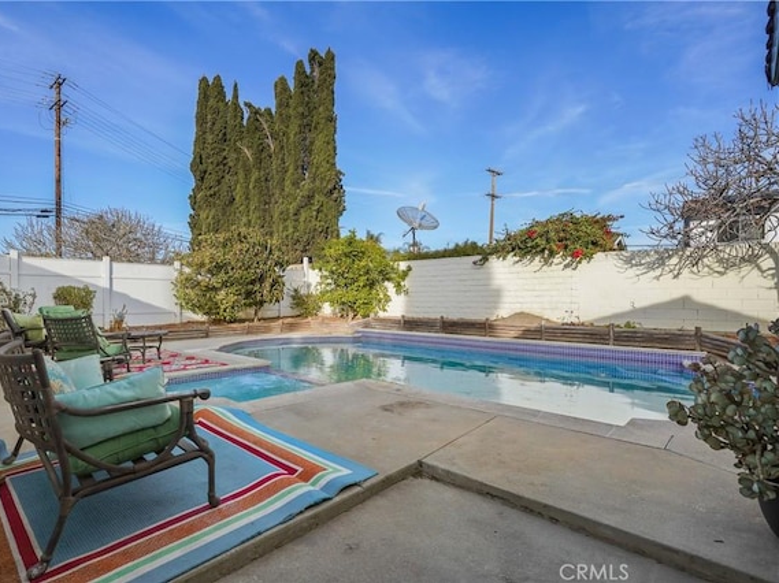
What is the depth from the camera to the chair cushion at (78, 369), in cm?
261.1
